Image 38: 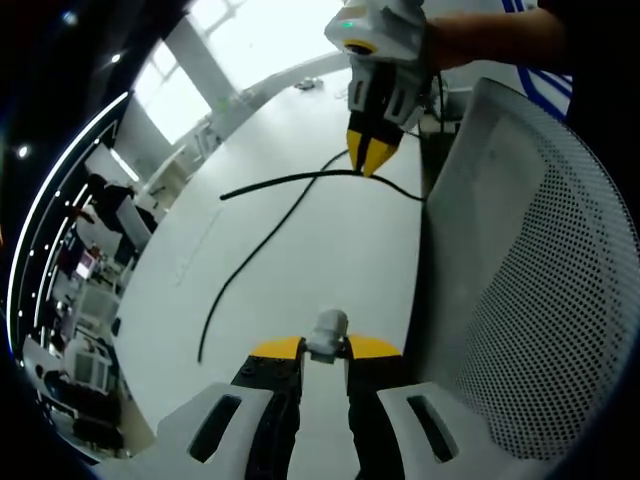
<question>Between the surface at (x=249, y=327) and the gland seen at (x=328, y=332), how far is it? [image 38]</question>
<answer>Somewhere around 26.1 centimeters.</answer>
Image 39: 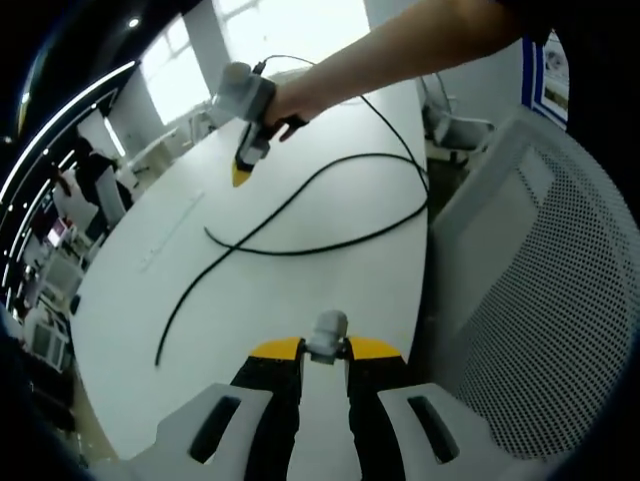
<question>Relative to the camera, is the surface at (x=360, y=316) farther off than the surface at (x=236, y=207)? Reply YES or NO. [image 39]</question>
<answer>NO</answer>
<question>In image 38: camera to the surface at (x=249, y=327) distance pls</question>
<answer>Maybe 32.1 centimeters.</answer>
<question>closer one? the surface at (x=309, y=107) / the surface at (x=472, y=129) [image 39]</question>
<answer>It looks like the surface at (x=309, y=107) is nearer.</answer>
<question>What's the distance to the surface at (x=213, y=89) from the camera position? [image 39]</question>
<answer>198.2 centimeters.</answer>
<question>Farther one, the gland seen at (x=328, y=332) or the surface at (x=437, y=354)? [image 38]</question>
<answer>It would be the surface at (x=437, y=354).</answer>
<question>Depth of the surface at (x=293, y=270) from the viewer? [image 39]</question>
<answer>I'd estimate 30.0 centimeters.</answer>
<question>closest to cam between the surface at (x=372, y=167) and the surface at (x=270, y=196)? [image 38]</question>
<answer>The surface at (x=372, y=167), it seems.</answer>
